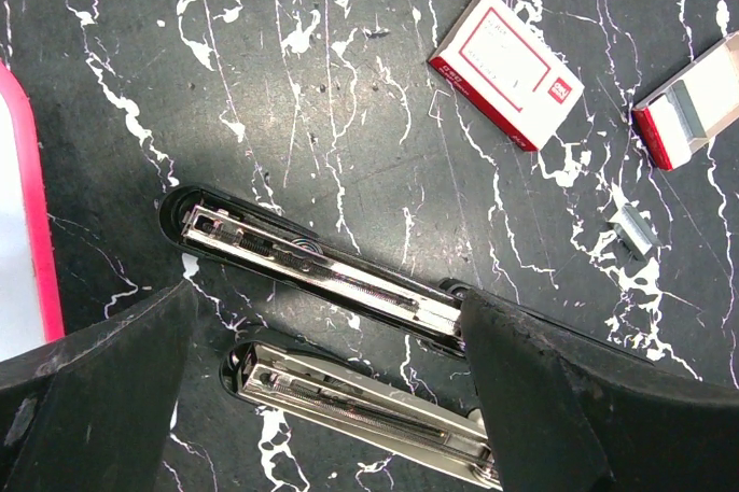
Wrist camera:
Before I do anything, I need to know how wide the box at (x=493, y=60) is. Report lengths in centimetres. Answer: That'd be about 4.1 cm.
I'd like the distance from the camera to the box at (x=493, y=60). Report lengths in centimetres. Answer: I'd say 21.1 cm.
